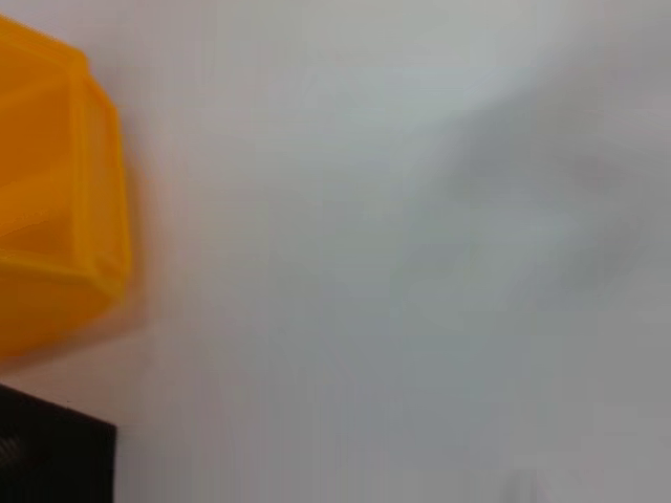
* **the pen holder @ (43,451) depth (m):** 0.244
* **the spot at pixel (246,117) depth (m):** 0.366
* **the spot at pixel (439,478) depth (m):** 0.253
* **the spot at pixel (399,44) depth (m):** 0.360
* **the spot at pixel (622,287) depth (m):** 0.267
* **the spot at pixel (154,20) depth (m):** 0.427
